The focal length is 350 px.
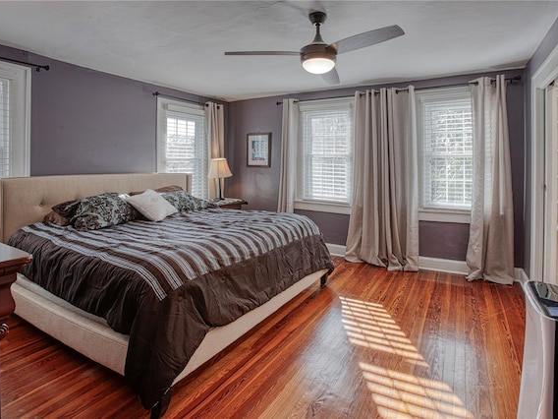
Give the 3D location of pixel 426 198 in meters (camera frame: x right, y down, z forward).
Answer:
(1.85, -0.14, 4.39)

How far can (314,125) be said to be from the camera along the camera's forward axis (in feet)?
16.8

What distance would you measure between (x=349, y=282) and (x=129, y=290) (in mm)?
2598

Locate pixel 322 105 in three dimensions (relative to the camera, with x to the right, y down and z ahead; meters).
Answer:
(0.62, -1.46, 4.97)

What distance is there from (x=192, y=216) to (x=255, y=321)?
1.53 meters

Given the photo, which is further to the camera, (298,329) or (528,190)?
(528,190)

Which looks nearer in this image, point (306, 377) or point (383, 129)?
point (306, 377)

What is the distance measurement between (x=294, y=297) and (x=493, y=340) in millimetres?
1613

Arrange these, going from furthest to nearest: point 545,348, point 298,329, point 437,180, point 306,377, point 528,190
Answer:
point 437,180
point 528,190
point 298,329
point 306,377
point 545,348

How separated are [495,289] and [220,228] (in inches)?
115

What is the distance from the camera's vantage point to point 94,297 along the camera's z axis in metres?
2.01

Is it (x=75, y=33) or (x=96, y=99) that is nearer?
(x=75, y=33)

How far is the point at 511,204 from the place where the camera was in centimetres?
379

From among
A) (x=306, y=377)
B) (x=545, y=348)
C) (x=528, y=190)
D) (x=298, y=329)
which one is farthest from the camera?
(x=528, y=190)

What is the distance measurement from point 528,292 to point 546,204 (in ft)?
7.70

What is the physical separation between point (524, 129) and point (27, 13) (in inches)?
183

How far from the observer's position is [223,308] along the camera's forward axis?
214 centimetres

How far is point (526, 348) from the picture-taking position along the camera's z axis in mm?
1432

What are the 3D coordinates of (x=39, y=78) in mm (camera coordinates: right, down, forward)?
(-2345, -1286, 3491)

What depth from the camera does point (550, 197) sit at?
123 inches

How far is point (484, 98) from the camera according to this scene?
383cm

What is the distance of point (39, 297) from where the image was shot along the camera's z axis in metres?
2.48

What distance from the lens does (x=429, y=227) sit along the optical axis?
439 centimetres
